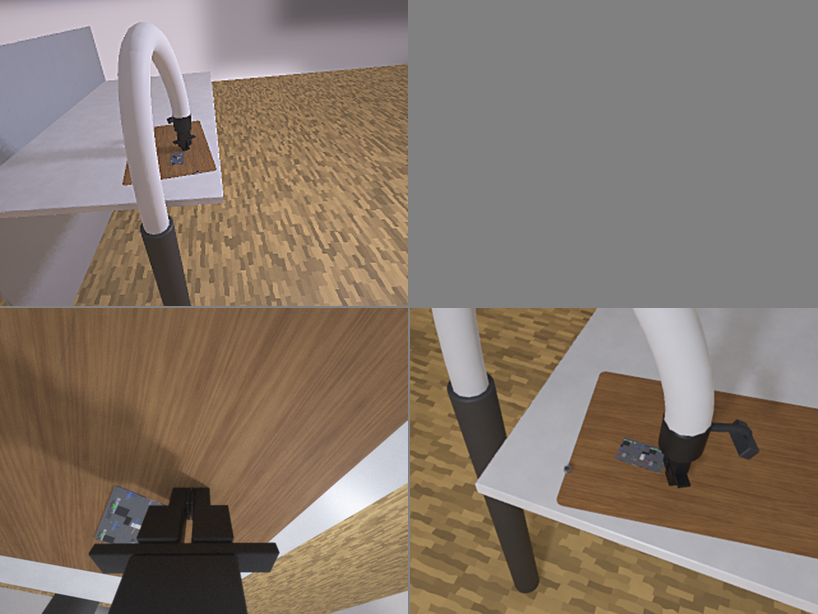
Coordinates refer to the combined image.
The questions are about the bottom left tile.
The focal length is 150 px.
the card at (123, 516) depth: 0.137 meters
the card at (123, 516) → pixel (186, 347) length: 0.140 meters
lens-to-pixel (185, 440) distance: 0.097 meters
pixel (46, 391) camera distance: 0.083 meters
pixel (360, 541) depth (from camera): 1.770 meters
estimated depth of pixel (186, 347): 0.072 meters
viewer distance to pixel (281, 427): 0.092 meters
